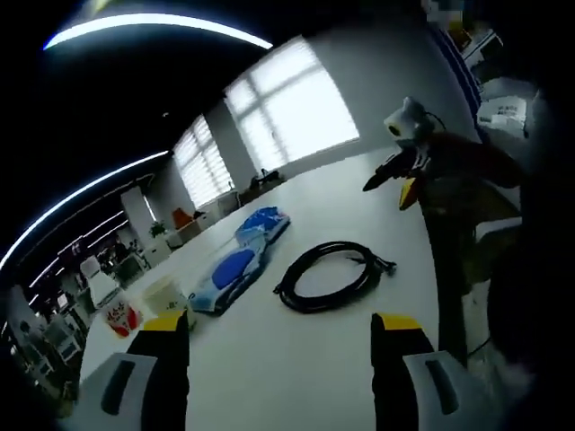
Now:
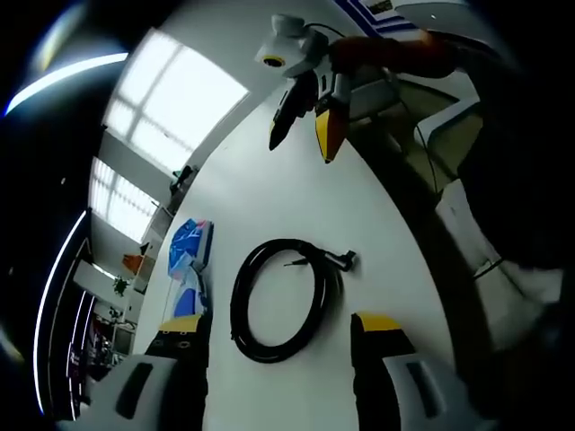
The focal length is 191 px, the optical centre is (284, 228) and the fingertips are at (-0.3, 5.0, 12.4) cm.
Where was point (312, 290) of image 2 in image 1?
[356, 277]
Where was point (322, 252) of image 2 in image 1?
[375, 257]
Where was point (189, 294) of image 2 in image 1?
[246, 254]
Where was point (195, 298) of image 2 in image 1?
[252, 258]
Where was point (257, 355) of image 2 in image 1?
[289, 300]
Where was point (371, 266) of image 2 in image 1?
[402, 276]
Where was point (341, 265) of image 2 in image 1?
[385, 265]
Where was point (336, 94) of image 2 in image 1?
[423, 169]
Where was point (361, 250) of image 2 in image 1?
[400, 266]
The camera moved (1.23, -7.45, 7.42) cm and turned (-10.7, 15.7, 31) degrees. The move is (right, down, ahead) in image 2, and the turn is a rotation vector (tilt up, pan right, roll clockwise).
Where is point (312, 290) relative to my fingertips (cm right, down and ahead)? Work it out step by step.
In image 1: (356, 277)
Lens distortion: small
Without the rotation = (356, 277) rotated by (10.7, -15.7, -31) degrees = (307, 213)
Shift in y = 213 − 290 = -77 px
Pixels from centre = 213 − 228 = -15 px
Depth = (focal length × move down − pixels from centre × move ahead) ÷ shift = (191 × (-7.45) − (-15) × 7.42) ÷ (-77) = (-1422.95 − (-111.3)) ÷ (-77) = -1311.65 ÷ (-77) = 17.0 cm
Right of the camera ≈ 2.6 cm
Down from the camera ≈ 5.9 cm
Offset = (right, down, depth) − fingertips = (2.6, 5.9, 17.0) − (-0.3, 5.0, 12.4) = (2.9, 0.9, 4.6) cm
If I closed now, would that point be between the fingertips? no
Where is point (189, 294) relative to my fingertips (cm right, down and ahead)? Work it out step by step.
In image 1: (246, 254)
Lens distortion: too large to triangulate
Estimated depth ≈ 29.4 cm
Right of the camera ≈ -16.9 cm
Down from the camera ≈ 11.7 cm
Offset = (right, down, depth) − fingertips = (-16.9, 11.7, 29.4) − (-0.3, 5.0, 12.4) = (-16.6, 6.7, 17.0) cm
If I closed now, would that point be between the fingertips? no
